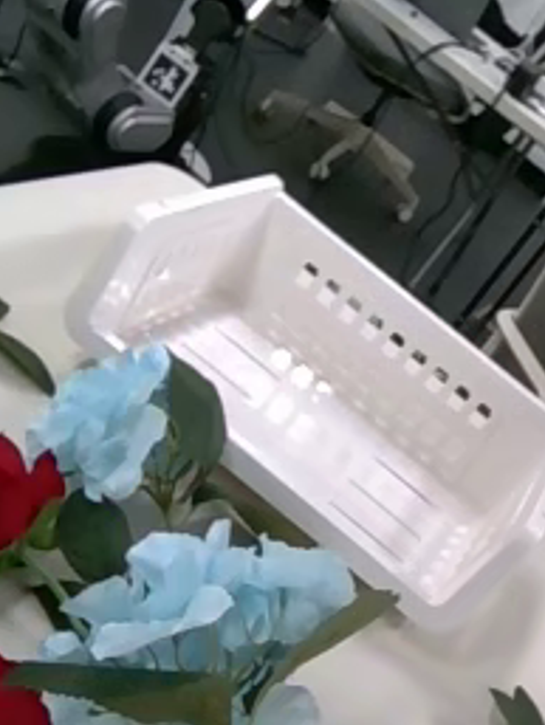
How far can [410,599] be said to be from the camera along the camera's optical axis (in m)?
0.758

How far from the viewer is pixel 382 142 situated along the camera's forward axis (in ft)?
13.361

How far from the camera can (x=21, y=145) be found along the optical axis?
2.406 m

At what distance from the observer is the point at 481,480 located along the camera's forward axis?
96.9cm

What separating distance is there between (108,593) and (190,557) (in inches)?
1.76

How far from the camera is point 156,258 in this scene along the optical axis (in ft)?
2.768

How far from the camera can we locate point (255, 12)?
214.4 cm

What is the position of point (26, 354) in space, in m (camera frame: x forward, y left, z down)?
(0.797, 0.170, -0.004)

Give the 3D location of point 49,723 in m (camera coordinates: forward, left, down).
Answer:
(0.490, 0.099, 0.161)

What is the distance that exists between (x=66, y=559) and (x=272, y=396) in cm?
34.1

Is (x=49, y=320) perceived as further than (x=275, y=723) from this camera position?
Yes

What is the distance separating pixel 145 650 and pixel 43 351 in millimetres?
357

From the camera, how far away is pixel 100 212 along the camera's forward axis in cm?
103.7

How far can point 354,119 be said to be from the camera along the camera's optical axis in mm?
4075

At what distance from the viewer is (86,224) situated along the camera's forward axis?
3.306 ft

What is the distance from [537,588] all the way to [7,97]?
1.961m

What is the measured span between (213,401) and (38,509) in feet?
0.542

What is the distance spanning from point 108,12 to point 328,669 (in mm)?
1724

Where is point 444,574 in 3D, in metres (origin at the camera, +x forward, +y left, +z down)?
(0.853, -0.135, 0.167)
